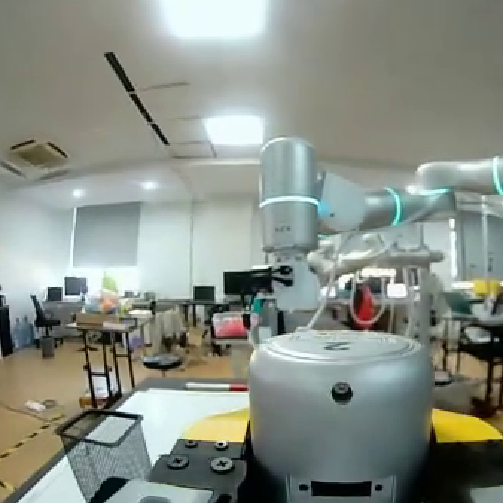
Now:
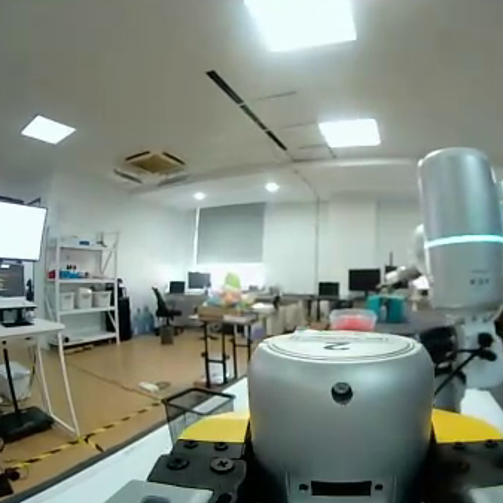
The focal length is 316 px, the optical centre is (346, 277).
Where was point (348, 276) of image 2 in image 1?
[224, 279]
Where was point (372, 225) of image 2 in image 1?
[248, 226]
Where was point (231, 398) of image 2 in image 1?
[135, 418]
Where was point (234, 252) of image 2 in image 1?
[109, 255]
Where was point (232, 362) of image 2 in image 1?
[115, 374]
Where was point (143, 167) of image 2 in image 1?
[26, 158]
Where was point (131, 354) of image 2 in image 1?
[14, 371]
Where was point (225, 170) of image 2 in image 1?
[105, 165]
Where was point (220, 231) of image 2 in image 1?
[96, 232]
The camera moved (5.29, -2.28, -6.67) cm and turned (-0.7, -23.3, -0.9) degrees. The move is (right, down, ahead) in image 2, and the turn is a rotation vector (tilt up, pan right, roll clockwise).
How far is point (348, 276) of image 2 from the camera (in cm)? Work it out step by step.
In image 1: (224, 279)
Lens distortion: too large to triangulate
Depth ≈ 474.4 cm
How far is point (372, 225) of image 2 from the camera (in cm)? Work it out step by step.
In image 1: (248, 226)
Lens distortion: small
Corrected for the turn = (248, 226) rotated by (0.7, 23.3, 0.9) degrees = (380, 224)
Shift in x = 380 - 372 = 8 px, too small to triangulate
Depth ≈ 488.3 cm
